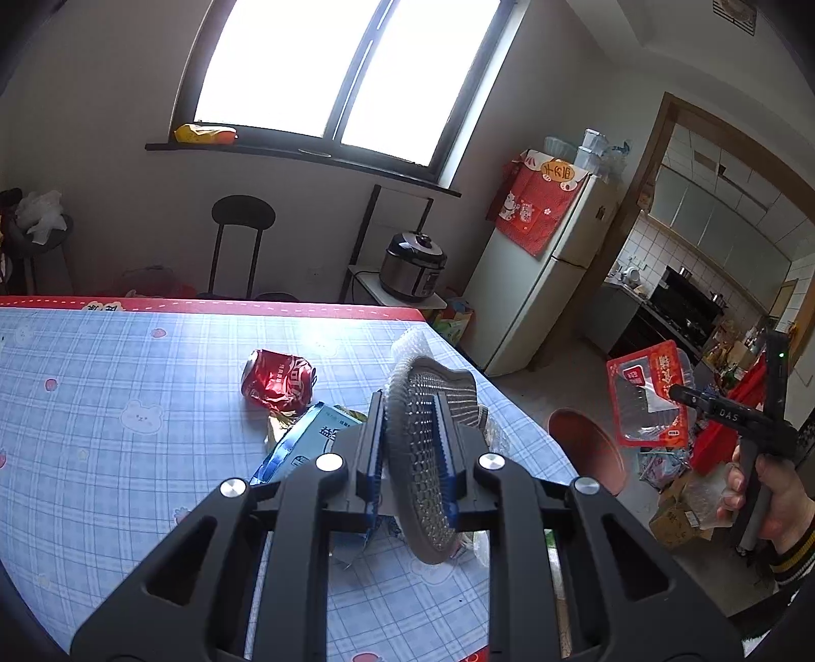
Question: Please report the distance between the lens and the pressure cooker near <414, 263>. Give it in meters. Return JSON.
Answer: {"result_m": 1.32}

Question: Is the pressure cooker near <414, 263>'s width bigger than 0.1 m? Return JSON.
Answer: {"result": true}

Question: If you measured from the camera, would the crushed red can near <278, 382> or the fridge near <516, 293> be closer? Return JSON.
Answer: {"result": "crushed red can"}

